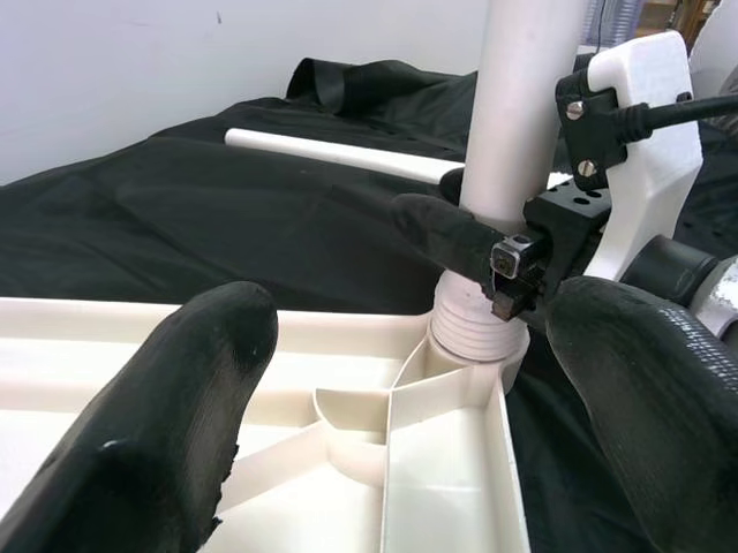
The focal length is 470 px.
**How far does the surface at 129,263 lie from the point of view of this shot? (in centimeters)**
37.5 centimeters, roughly.

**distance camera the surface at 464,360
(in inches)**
The camera is 9.9 inches from the surface at 464,360.

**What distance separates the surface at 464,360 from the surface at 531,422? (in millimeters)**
approx 55 millimeters

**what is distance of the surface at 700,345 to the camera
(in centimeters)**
The depth is 6.5 centimeters.

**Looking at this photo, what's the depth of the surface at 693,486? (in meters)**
0.062 meters, roughly.

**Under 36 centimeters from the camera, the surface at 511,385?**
yes

